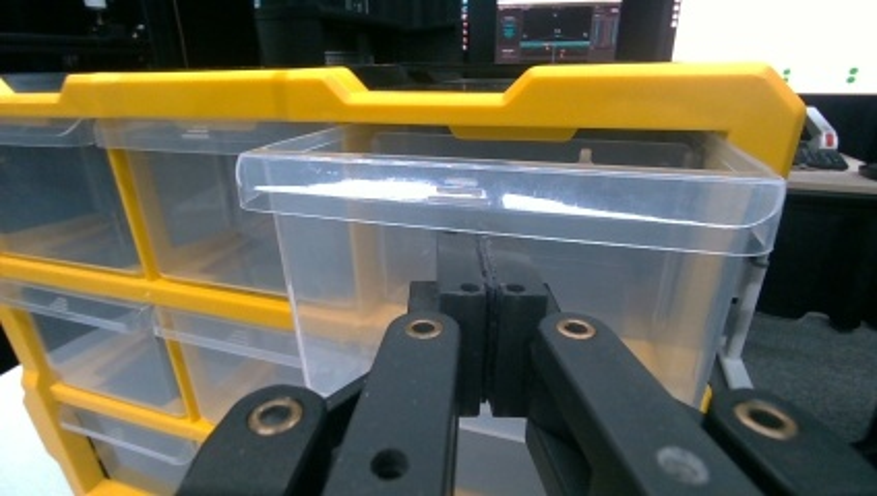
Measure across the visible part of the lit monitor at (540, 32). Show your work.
Actual size ≈ 37.2 cm
Edges: (497, 32), (617, 32)
Size in pixels = 617 - 497 = 120 px
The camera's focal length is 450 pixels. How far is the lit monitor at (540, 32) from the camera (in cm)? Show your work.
Depth = focal length · actual size / size in pixels = 450 · 37.2 / 120 = 139.5 cm
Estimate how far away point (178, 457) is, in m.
0.274
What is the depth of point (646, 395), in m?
0.059
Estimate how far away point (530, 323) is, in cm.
8.3
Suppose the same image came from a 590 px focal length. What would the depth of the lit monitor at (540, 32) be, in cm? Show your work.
Depth = focal length · actual size / size in pixels = 590 · 37.2 / 120 = 182.9 cm
